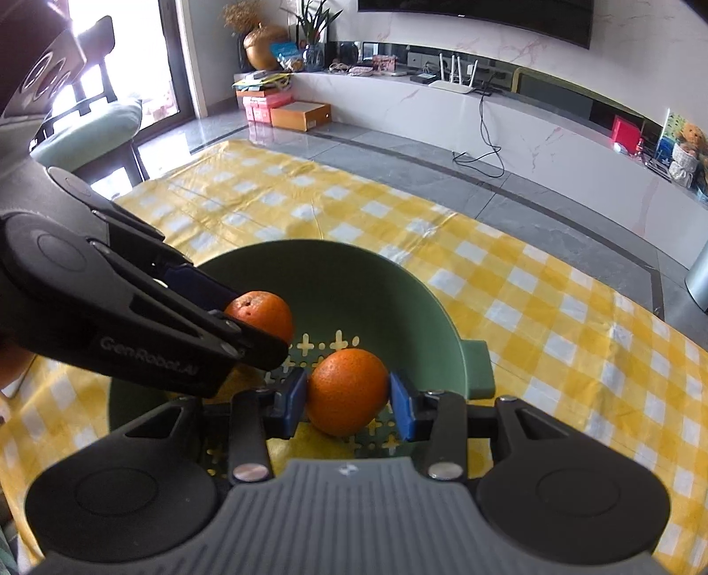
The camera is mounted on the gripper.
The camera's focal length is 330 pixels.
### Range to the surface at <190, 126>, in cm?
Approximately 209.8 cm

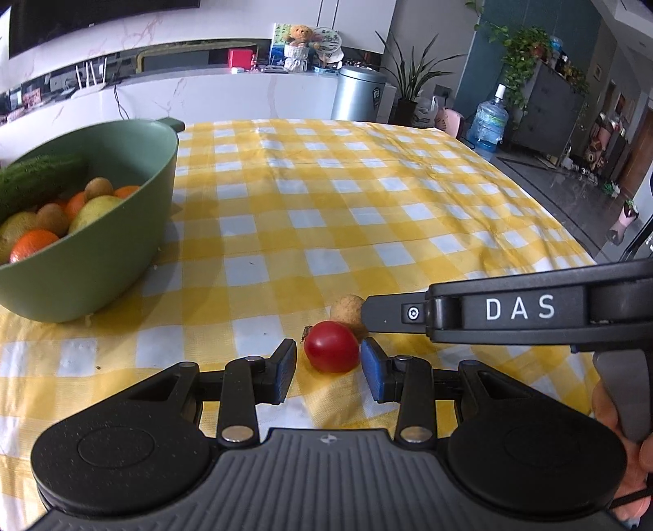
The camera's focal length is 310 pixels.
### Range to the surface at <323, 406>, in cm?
Approximately 15.4 cm

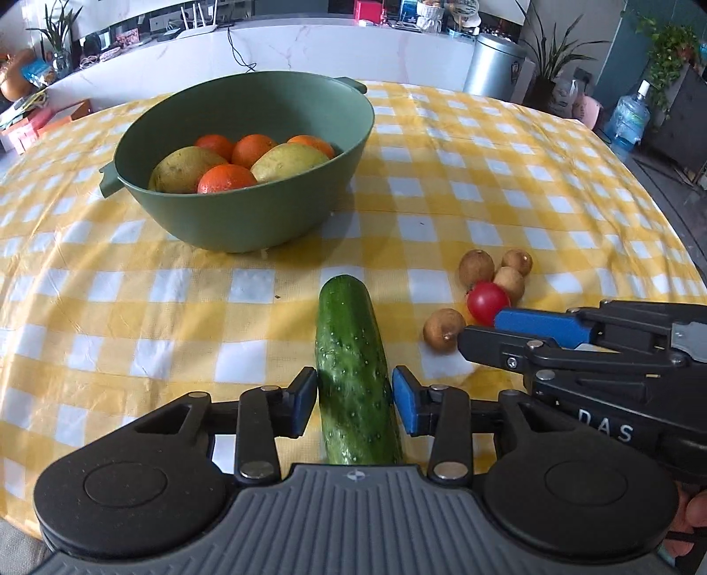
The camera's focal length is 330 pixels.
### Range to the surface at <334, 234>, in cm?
Approximately 25.1 cm

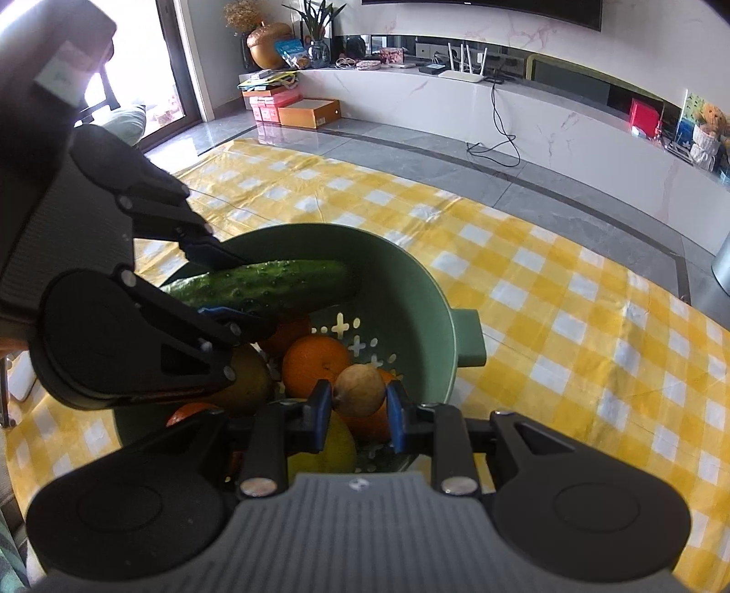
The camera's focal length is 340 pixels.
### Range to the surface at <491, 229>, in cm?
Approximately 34.3 cm

